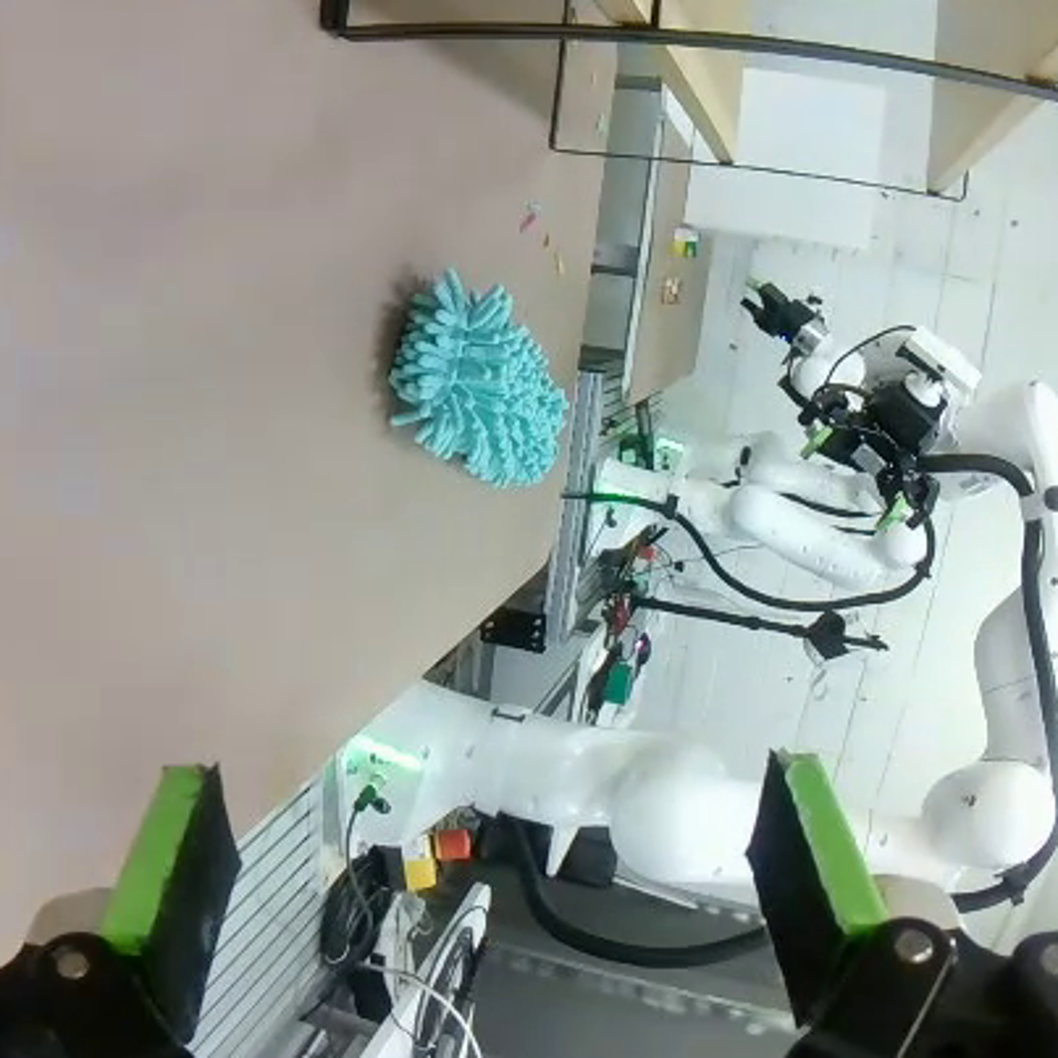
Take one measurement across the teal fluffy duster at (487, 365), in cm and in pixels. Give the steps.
Real span ~ 11.6 cm
Edge pixels: (461, 455), (509, 294)
Span in the image = sqrt((509 - 461)**2 + (455 - 294)**2) = 168 px
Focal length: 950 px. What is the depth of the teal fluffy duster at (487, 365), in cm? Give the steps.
Depth = focal length * real span / span in the image = 950 * 11.6 / 168 = 65.6 cm
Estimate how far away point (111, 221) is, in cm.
32.2
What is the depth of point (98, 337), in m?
0.331
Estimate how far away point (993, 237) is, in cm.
227.2
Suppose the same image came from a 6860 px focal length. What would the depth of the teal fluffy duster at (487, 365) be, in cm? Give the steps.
Depth = focal length * real span / span in the image = 6860 * 11.6 / 168 = 473.7 cm
